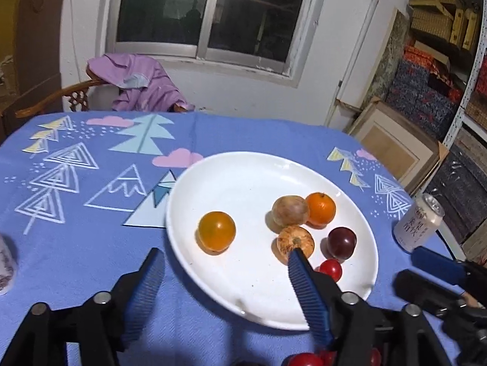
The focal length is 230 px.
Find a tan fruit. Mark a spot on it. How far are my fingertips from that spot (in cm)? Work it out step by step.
Where the fingertips would meet: pixel (225, 254), depth ≈ 13.1 cm
Tan fruit: pixel (290, 210), depth ≈ 25.2 cm
Forward = object depth - fingertip depth = 25.2 - 13.1 = 12.1 cm
Right of the fingertips ≈ 7.3 cm
Down from the fingertips ≈ -1.7 cm
Straight-line distance = √(forward² + right² + down²) = √(12.1² + 7.3² + (-1.7)²) = 14.2 cm
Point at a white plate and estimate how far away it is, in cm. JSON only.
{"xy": [244, 278], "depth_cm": 21.7}
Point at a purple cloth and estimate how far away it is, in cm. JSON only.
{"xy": [148, 89], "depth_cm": 84.1}
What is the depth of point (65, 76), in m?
0.959
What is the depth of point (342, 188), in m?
0.392
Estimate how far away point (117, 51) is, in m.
1.064
